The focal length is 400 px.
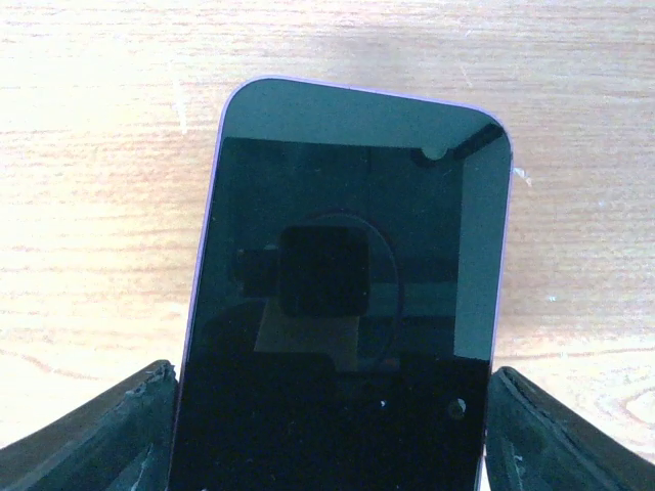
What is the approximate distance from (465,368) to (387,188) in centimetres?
4.5

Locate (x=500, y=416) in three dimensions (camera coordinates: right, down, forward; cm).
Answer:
(3.7, 3.7, 8.5)

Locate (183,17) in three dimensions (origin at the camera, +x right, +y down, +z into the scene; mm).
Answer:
(-56, -89, 156)

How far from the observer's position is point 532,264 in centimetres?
14.6

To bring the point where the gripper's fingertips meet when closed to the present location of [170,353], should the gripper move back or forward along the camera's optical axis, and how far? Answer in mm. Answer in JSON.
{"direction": "forward", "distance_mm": 54}

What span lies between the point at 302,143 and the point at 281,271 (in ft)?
0.10

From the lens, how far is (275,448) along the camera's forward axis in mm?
86

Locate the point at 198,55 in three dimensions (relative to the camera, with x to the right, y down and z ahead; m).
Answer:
(-0.050, -0.073, 0.155)

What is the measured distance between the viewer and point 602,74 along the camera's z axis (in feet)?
0.49

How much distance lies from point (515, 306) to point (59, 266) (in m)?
0.17

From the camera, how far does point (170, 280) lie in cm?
15.1

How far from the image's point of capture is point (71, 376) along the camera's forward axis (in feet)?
0.49

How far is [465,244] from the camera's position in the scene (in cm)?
9.6

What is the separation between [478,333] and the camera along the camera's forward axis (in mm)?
94

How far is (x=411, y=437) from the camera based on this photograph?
0.287 ft

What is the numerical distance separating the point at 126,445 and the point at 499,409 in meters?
0.07

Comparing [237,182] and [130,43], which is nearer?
[237,182]

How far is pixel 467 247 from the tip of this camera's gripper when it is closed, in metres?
0.04

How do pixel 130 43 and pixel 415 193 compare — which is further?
pixel 130 43

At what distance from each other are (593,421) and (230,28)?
0.655 feet

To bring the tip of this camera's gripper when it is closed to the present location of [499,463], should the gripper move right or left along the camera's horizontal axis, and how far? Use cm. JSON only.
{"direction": "right", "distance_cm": 3.5}

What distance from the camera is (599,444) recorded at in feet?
0.20

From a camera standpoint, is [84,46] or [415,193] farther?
[84,46]

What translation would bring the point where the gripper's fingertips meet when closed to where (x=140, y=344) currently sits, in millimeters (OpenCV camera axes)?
(-72, 5, 54)

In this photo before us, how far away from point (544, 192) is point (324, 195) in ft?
0.32
